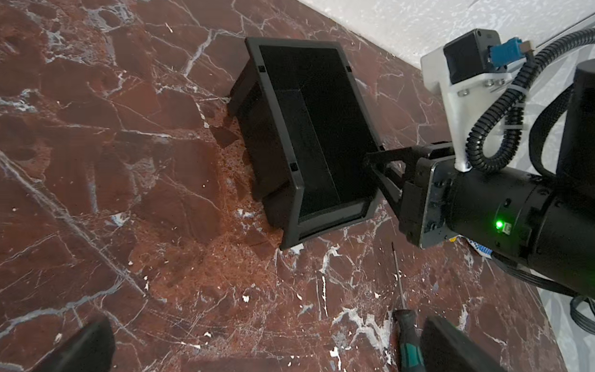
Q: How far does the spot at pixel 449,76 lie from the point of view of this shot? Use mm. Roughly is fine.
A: 242 millimetres
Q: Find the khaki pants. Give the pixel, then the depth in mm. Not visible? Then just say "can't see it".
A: can't see it
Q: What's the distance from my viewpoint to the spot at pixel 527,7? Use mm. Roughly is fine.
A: 629 millimetres
